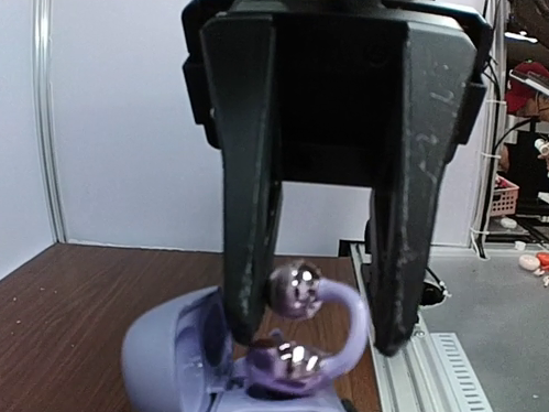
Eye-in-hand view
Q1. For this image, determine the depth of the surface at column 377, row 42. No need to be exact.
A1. 9 cm.

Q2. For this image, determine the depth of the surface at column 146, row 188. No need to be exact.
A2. 82 cm.

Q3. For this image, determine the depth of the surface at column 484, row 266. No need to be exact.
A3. 67 cm.

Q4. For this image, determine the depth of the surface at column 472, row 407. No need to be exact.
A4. 33 cm.

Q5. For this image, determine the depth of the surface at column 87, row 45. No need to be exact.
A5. 74 cm.

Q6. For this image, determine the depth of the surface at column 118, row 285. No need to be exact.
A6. 62 cm.

